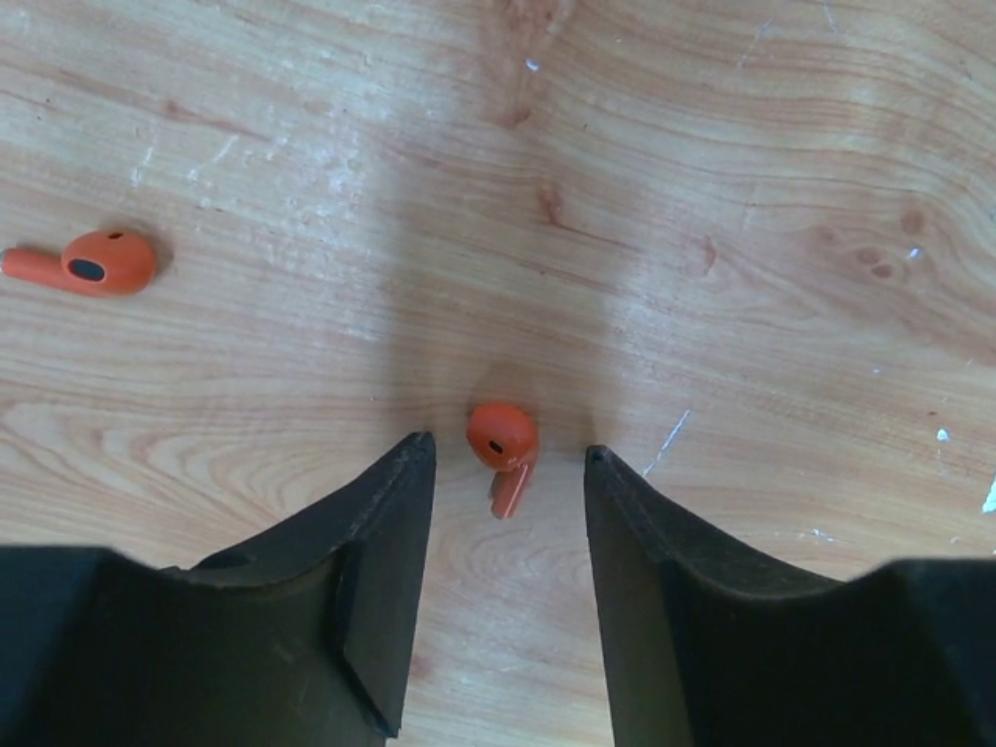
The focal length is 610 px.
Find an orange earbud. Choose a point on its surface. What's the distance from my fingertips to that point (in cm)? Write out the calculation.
Where the fingertips would meet: at (504, 454), depth ≈ 14.9 cm
Orange earbud: at (503, 434), depth ≈ 14.2 cm
Ahead = object depth - fingertip depth = 14.2 - 14.9 = -0.7 cm
Right of the fingertips ≈ 0.0 cm
Down from the fingertips ≈ -0.5 cm
Straight-line distance = √(ahead² + right² + down²) = √((-0.7)² + 0.0² + (-0.5)²) = 0.9 cm
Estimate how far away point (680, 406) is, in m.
0.148
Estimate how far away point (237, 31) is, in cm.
11.1
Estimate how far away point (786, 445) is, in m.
0.153
